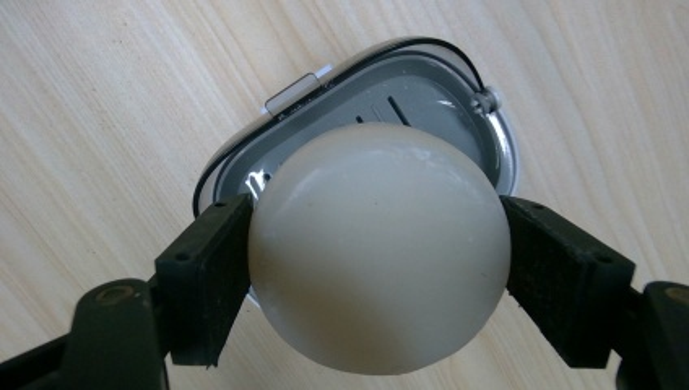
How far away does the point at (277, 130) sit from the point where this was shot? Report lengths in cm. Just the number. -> 17
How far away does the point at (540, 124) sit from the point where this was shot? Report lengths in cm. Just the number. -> 19
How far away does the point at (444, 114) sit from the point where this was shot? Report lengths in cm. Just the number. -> 18
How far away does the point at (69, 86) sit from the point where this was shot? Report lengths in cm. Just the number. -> 18
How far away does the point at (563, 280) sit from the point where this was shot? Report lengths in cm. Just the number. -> 7
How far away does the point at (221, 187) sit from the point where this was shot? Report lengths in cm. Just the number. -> 17
